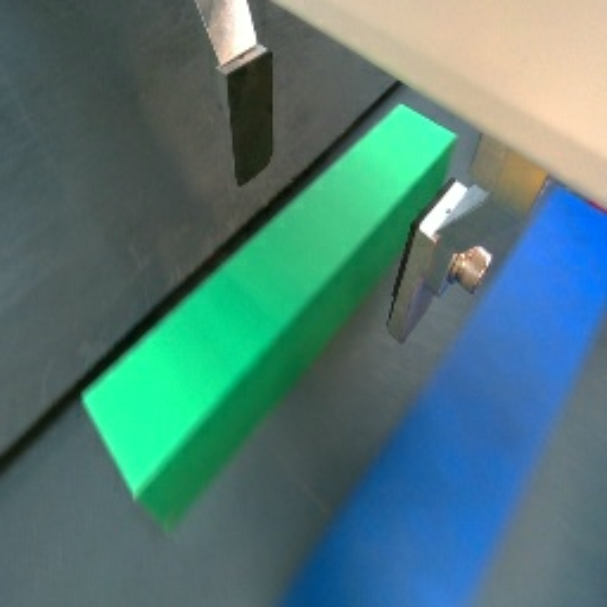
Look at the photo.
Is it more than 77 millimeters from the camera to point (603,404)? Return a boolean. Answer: true
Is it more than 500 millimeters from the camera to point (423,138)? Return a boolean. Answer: false
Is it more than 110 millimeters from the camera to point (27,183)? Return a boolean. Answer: true
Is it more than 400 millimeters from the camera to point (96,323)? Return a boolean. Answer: false
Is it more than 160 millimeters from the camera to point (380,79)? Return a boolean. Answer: true
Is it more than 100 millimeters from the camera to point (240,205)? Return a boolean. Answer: true
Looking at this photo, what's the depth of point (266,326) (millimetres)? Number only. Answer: 144
